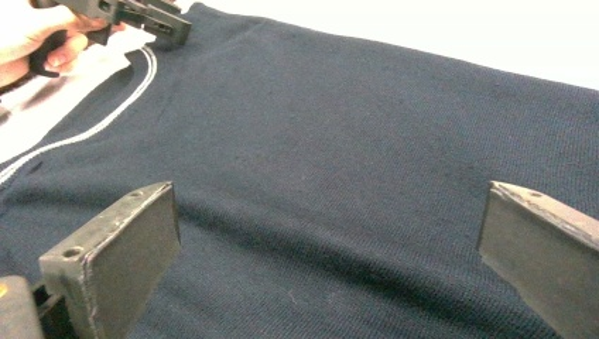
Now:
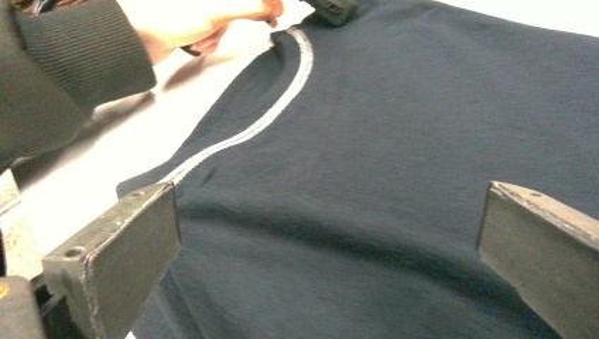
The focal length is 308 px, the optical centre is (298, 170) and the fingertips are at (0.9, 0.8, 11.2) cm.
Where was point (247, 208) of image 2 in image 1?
[63, 190]
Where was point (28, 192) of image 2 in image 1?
out of view
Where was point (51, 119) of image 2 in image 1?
out of view
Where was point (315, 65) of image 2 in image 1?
[156, 75]
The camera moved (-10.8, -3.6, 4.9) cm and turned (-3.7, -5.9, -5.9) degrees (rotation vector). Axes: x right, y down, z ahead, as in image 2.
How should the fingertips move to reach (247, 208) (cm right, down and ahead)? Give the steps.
Same point in image 1: (63, 190)
Lens distortion: small
Corrected for the turn = (63, 190) rotated by (3.7, 5.9, 5.9) degrees = (110, 148)
Parallax in x = 110 − 247 = -137 px
Pixels from centre = 110 − 298 = -188 px
Depth = (focal length × move right − pixels from centre × move ahead) / parallax = (308 × (-10.8) − (-188) × 4.9) / (-137) = (-3326.4 − (-921.2)) / (-137) = -2405.2 / (-137) = 17.6 cm
Right of the camera = (x − centre x) × depth / focal length = (247 − 298) × 17.6 / 308 = -2.9 cm
Down from the camera = (y − centre y) × depth / focal length = (208 − 170) × 17.6 / 308 = 2.2 cm
From the fingertips = (right, down, depth) − fingertips = (-2.9, 2.2, 17.6) − (0.9, 0.8, 11.2) = (-3.8, 1.4, 6.4) cm
Is that point where the fingertips would close? no
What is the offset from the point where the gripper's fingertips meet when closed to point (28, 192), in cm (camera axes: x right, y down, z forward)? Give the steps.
Same point in image 1: out of view, so can't triangulate
Estimated depth ≈ 21.2 cm
Right of the camera ≈ -18.8 cm
Down from the camera ≈ 1.6 cm
From the fingertips = (right, down, depth) − fingertips = (-18.8, 1.6, 21.2) − (0.9, 0.8, 11.2) = (-19.7, 0.8, 10.0) cm
Is that point where the fingertips would close? no
